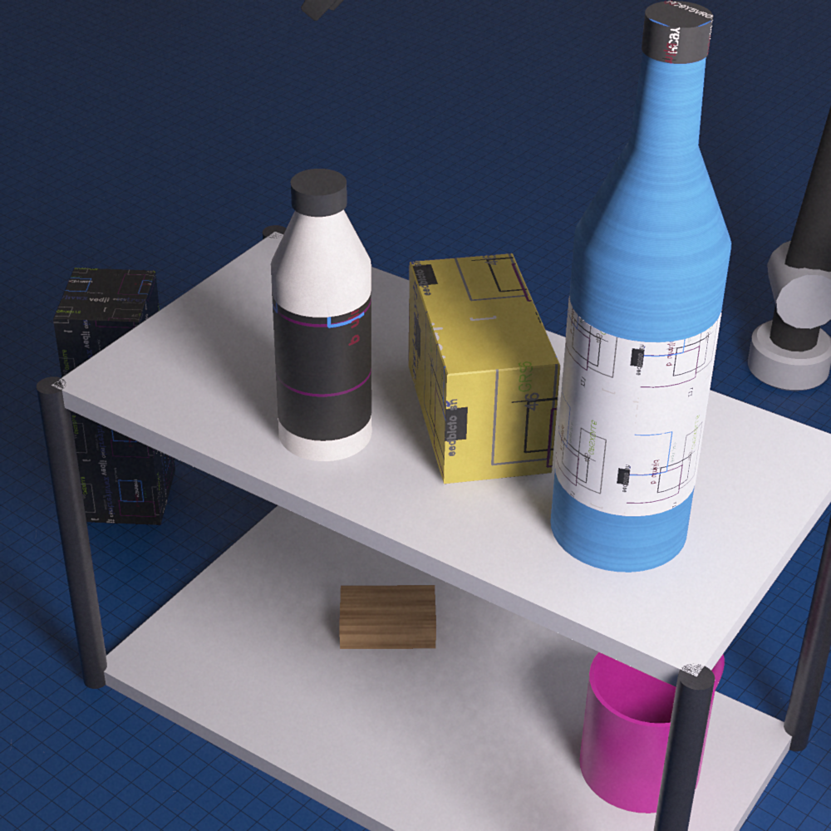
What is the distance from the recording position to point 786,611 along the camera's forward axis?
1.22 metres

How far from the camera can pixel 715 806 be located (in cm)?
104.8

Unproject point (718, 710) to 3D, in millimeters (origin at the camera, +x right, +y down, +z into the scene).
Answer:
(211, 206, 1115)

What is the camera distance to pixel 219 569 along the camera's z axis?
1225 mm

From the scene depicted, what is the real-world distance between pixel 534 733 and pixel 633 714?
0.07 metres

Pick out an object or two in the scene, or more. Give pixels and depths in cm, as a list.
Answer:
- bottle (322, 324): 87.8 cm

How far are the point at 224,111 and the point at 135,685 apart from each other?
92.7 cm

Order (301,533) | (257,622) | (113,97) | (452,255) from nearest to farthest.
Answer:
(257,622) < (301,533) < (452,255) < (113,97)

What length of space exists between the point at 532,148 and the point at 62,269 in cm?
55.4

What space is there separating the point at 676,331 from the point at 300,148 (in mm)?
1097

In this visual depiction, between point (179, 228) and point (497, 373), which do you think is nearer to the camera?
point (497, 373)

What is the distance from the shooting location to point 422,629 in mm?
1148

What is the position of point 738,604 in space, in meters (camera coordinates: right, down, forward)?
(0.170, 0.100, 0.844)

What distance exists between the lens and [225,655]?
115.2 centimetres

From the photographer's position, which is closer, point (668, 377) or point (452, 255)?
point (668, 377)

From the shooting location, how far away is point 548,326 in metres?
1.52

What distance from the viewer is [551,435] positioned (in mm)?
912

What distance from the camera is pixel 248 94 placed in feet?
6.28
